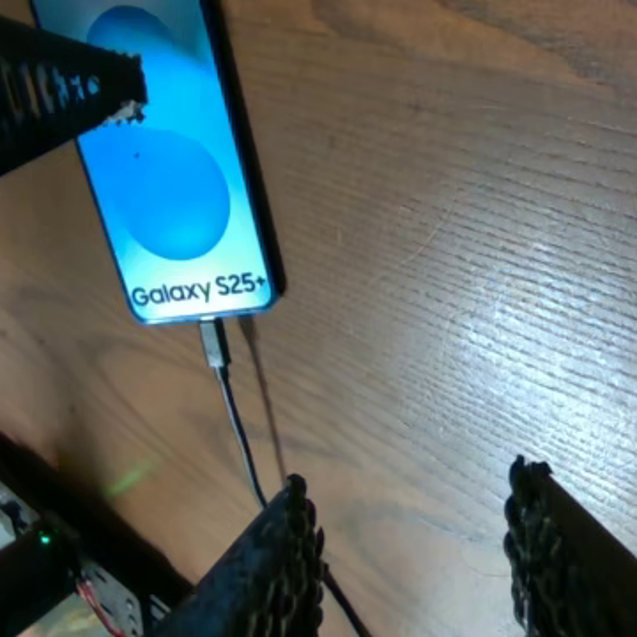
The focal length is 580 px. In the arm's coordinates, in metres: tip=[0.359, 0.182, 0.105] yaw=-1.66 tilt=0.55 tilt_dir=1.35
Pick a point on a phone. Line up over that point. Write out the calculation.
Phone: at (172, 167)
Spot straight below the gripper: (580, 316)
Error right in the image ≈ -0.168 m
Error up in the image ≈ 0.039 m
Image right, in the arm's axes = (cos(yaw), sin(yaw)) = (cos(-1.66), sin(-1.66)) = (-0.089, -0.996)
Image up, in the arm's axes = (-sin(yaw), cos(yaw)) = (0.996, -0.089)
Move = error right · image right + error up · image up = -0.168 · (-0.089, -0.996) + 0.039 · (0.996, -0.089) = (0.054, 0.164) m
Target = tip + move = (0.359, 0.182) + (0.054, 0.164) = (0.413, 0.346) m
Distance to move = √(0.054² + 0.164²) = 0.173 m
Lined up before moving (within 0.02 m)? 0.173 ≥ 0.02, so no
